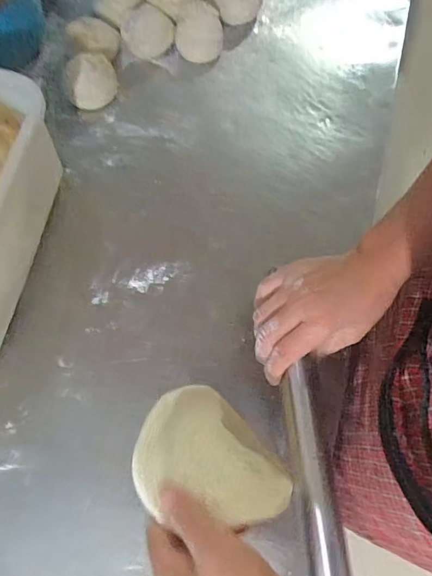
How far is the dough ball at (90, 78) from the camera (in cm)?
50.7
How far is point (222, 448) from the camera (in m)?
0.330
